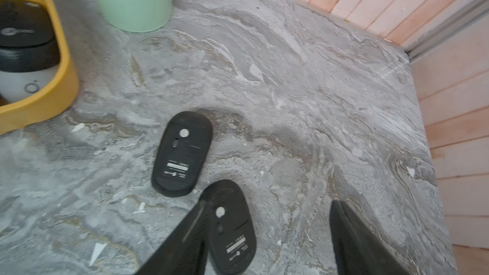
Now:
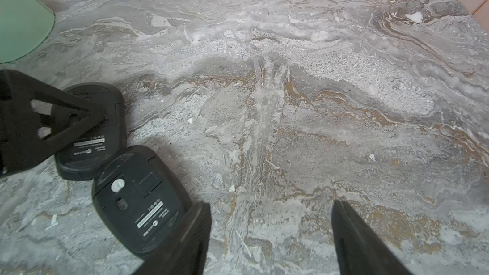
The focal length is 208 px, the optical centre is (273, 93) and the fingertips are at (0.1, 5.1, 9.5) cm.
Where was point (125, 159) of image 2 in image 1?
[228, 192]
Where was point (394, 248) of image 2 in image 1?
out of view
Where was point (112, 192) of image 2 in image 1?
[216, 216]
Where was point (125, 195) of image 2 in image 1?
[223, 222]
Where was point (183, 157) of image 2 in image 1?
[251, 200]
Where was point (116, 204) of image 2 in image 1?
[215, 226]
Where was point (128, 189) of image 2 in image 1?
[226, 218]
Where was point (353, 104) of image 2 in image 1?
[364, 215]
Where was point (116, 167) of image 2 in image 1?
[222, 196]
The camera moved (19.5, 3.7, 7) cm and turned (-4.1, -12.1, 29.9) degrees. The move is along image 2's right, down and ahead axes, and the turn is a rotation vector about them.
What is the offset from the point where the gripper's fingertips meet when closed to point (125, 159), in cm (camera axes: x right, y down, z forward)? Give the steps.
Match in image 1: (228, 192)
Lens distortion: small
Corrected for the turn = (228, 192) rotated by (4.1, 12.1, -29.9) degrees = (321, 173)
Disparity in x = 321 - 125 = 196 px
Pixels from centre = 321 - 273 = 48 px
Depth = (focal length * move right - pixels from centre * move ahead) / disparity = (208 * 19.5 - 48 * 7) / 196 = (4056 - 336) / 196 = 3720 / 196 = 19.0 cm
Right of the camera ~ -13.5 cm
Down from the camera ~ 5.6 cm
From the fingertips = (right, down, depth) - fingertips = (-13.5, 5.6, 19.0) - (0.1, 5.1, 9.5) = (-13.6, 0.5, 9.5) cm
Between the fingers? no
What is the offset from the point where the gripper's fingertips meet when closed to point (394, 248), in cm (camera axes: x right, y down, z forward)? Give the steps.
Match in image 1: out of view, so can't triangulate
Estimated depth ~ 17.9 cm
Right of the camera ~ 10.5 cm
Down from the camera ~ 12.5 cm
From the fingertips = (right, down, depth) - fingertips = (10.5, 12.5, 17.9) - (0.1, 5.1, 9.5) = (10.4, 7.4, 8.4) cm
Between the fingers? no
